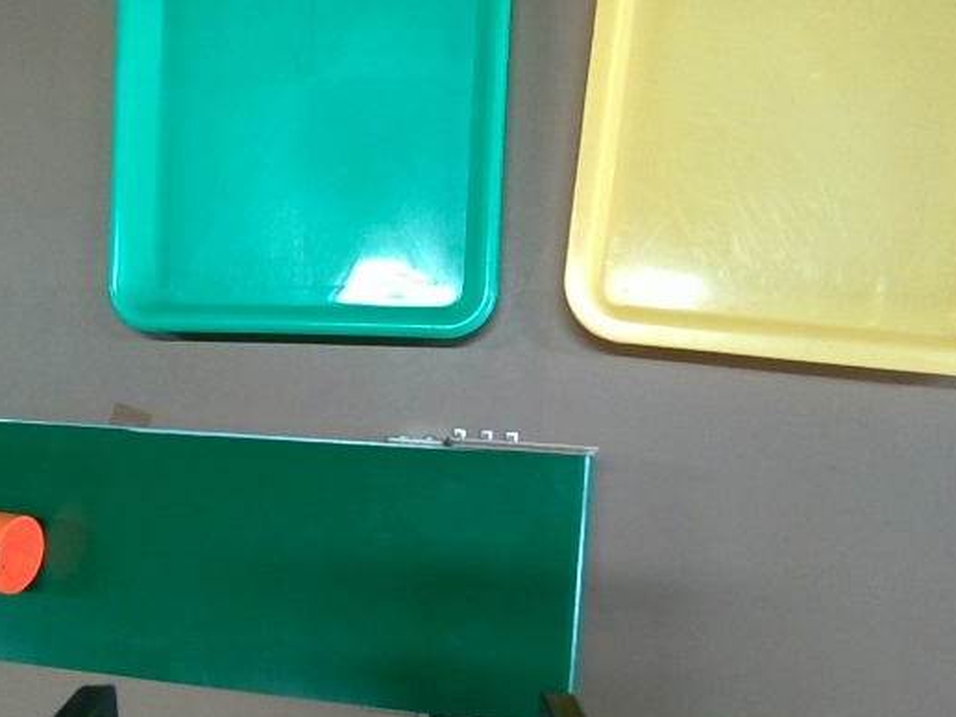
1. After a pan to centre the green plastic tray @ (309, 146) that stops halfway, on which side of centre does the green plastic tray @ (309, 146) remain, right or left?
Left.
2. If one arm comes in from the left edge of the photo and another from the right, which arm is nearer to the green plastic tray @ (309, 146), left or right?
Left.
